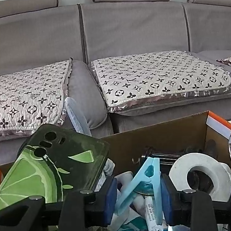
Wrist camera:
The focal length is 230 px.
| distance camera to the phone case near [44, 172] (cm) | 13.6 |
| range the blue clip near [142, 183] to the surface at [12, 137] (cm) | 53.2 |
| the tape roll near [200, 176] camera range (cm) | 16.1 |
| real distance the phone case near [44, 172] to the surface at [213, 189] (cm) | 11.6 |
